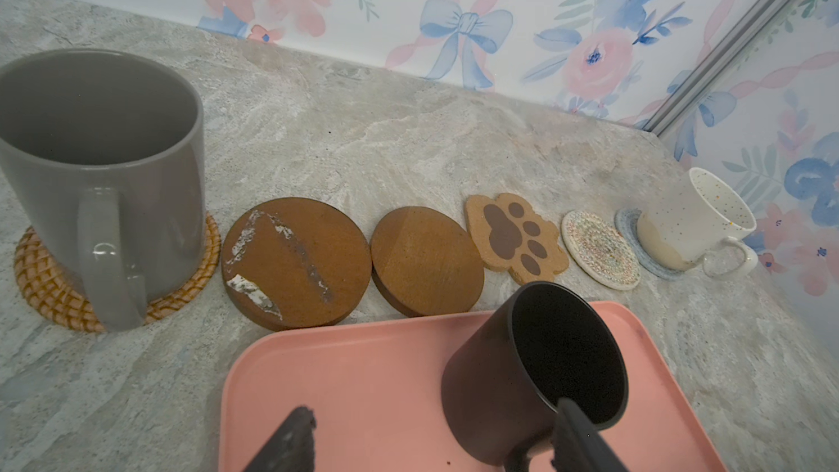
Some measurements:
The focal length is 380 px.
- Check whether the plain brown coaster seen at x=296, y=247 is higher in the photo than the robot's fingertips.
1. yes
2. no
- 1.
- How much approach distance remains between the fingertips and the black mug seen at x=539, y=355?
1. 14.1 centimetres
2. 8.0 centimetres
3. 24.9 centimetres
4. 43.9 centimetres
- 1.
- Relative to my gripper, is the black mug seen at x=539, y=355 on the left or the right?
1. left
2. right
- 2.
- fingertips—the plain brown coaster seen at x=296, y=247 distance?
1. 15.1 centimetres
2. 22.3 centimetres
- 2.
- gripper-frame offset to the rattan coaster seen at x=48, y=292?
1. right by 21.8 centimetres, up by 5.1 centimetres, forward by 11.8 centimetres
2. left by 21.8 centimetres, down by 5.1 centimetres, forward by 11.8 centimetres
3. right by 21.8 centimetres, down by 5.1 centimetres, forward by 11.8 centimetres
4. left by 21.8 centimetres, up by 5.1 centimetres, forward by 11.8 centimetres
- 2.
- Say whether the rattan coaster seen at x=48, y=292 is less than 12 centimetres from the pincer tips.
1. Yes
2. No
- 2.
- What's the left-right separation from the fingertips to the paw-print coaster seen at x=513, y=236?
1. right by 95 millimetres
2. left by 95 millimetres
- 1.
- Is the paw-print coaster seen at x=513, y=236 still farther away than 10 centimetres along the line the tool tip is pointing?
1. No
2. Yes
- 2.
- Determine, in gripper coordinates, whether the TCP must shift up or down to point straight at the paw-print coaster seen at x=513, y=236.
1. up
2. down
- 2.
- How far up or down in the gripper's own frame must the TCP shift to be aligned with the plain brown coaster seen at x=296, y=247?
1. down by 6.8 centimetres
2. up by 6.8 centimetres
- 1.
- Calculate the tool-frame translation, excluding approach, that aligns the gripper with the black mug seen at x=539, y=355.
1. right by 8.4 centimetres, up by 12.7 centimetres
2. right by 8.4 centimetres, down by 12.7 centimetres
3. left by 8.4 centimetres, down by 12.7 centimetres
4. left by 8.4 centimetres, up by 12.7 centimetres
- 2.
